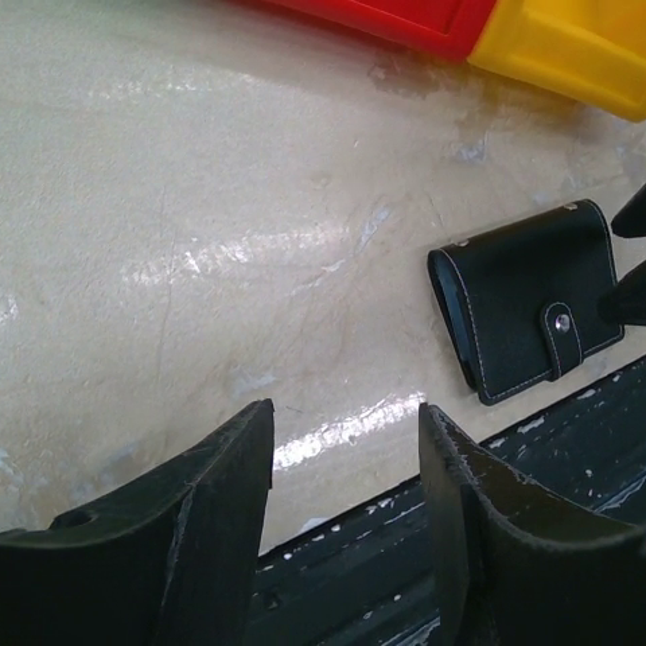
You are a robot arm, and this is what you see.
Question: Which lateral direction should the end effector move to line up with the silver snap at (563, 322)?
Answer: right

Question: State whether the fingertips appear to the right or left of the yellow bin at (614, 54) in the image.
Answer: left

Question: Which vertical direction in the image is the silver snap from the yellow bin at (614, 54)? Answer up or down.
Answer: down

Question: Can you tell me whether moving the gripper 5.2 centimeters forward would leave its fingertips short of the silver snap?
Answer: Yes

